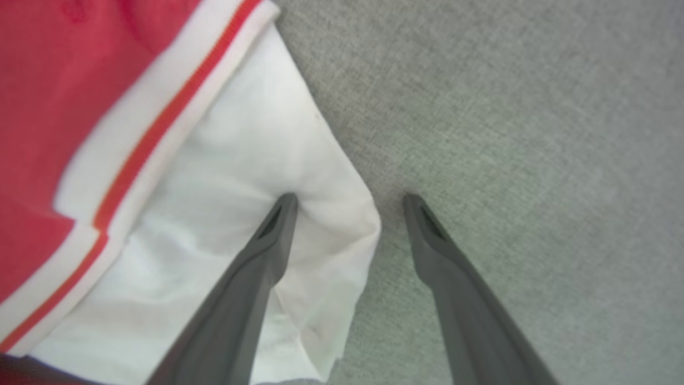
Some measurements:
Q: Pixel [109, 86] or pixel [610, 276]: which one is nearer the camera? Reply in plain English.
A: Of pixel [109, 86] and pixel [610, 276], the lower depth value goes to pixel [109, 86].
Q: How much distance separates the camera from pixel [136, 30]? Measure in centimeters. Reply in plain English.
A: The depth at pixel [136, 30] is 7.1 centimeters.
Q: So how far away from us is pixel [409, 181] in this picture? Measure in centimeters. Reply in plain English.
A: The camera sees pixel [409, 181] at a depth of 9.2 centimeters.
